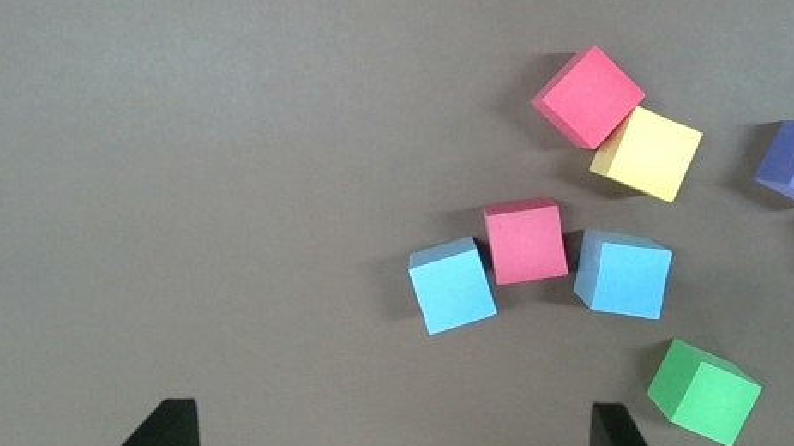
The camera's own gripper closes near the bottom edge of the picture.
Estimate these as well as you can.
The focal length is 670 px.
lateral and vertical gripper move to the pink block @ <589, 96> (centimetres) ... right 13.4 and up 10.4
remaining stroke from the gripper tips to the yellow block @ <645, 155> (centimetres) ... 39.1
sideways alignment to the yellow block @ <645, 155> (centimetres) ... right 18.3
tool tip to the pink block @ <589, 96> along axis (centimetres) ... 38.7
